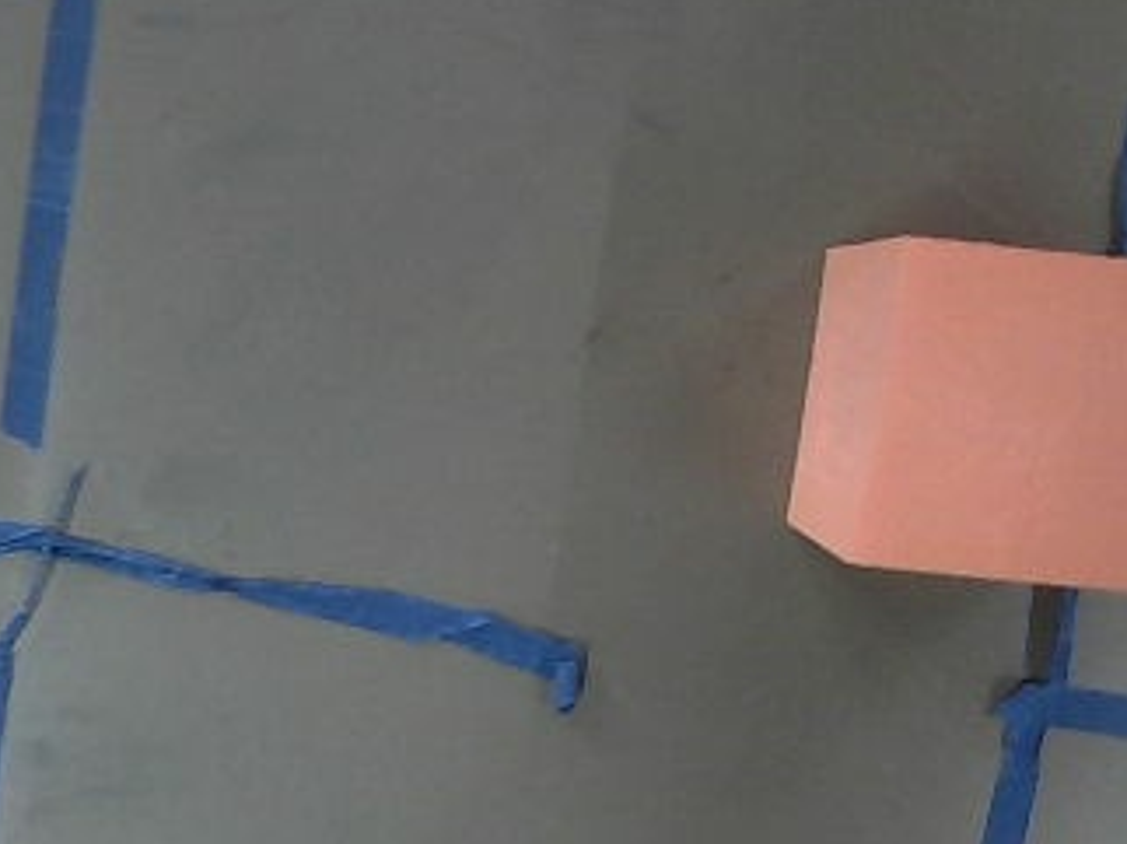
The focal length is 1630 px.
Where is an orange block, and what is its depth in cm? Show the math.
Location: (992, 414)
Edge pixels: (979, 577), (1012, 250)
Span in the image = sqrt((1012 - 979)^2 + (577 - 250)^2) = 329 px
Real span ≈ 6.1 cm
Depth = focal length * real span / span in the image = 1630 * 6.1 / 329 = 30.2 cm
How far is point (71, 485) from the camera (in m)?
0.368
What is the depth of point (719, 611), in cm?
37.1
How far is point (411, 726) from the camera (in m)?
0.374
